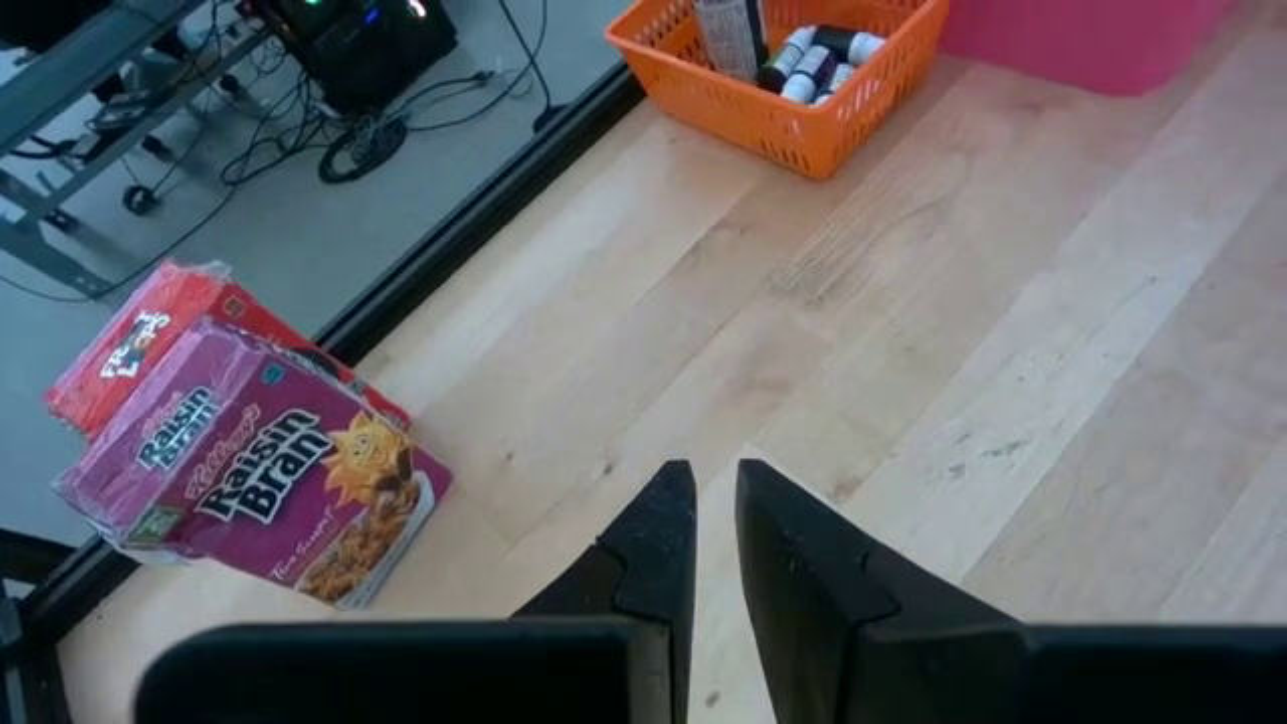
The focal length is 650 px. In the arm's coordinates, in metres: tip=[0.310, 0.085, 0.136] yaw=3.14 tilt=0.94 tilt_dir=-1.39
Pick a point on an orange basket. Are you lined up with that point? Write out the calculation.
Orange basket: at (807, 137)
Going straight down, the gripper lands at: (783, 638)
Offset right in the picture: about 0.038 m
Offset up in the picture: about 0.206 m
Picture right, in the arm's axes = (cos(yaw), sin(yaw)) = (cos(3.14), sin(3.14)) = (-1.000, 0.002)
Picture up, in the arm's axes = (-sin(yaw), cos(yaw)) = (-0.002, -1.000)
Move = offset right * picture right + offset up * picture up = 0.038 * (-1.000, 0.002) + 0.206 * (-0.002, -1.000) = (-0.038, -0.206) m
Target = tip + move = (0.310, 0.085) + (-0.038, -0.206) = (0.272, -0.121) m
Length of the move = sqrt((-0.038)^2 + (-0.206)^2) = 0.209 m
Lined up (within 0.02 m)? 0.209 >= 0.02, so no
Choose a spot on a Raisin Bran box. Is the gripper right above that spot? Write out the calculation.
Raisin Bran box: at (186, 294)
Going straight down, the gripper lands at: (783, 638)
Offset right in the picture: about -0.195 m
Offset up in the picture: about 0.108 m
Picture right, in the arm's axes = (cos(yaw), sin(yaw)) = (cos(3.14), sin(3.14)) = (-1.000, 0.002)
Picture up, in the arm's axes = (-sin(yaw), cos(yaw)) = (-0.002, -1.000)
Move = offset right * picture right + offset up * picture up = -0.195 * (-1.000, 0.002) + 0.108 * (-0.002, -1.000) = (0.195, -0.108) m
Target = tip + move = (0.310, 0.085) + (0.195, -0.108) = (0.505, -0.023) m
Length of the move = sqrt(0.195^2 + (-0.108)^2) = 0.223 m
Lined up (within 0.02 m)? 0.223 >= 0.02, so no
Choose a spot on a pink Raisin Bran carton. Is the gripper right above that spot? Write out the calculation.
Pink Raisin Bran carton: at (248, 471)
Going straight down, the gripper lands at: (783, 638)
Offset right in the picture: about -0.172 m
Offset up in the picture: about 0.049 m
Picture right, in the arm's axes = (cos(yaw), sin(yaw)) = (cos(3.14), sin(3.14)) = (-1.000, 0.002)
Picture up, in the arm's axes = (-sin(yaw), cos(yaw)) = (-0.002, -1.000)
Move = offset right * picture right + offset up * picture up = -0.172 * (-1.000, 0.002) + 0.049 * (-0.002, -1.000) = (0.172, -0.049) m
Target = tip + move = (0.310, 0.085) + (0.172, -0.049) = (0.482, 0.036) m
Length of the move = sqrt(0.172^2 + (-0.049)^2) = 0.179 m
Lined up (within 0.02 m)? 0.179 >= 0.02, so no
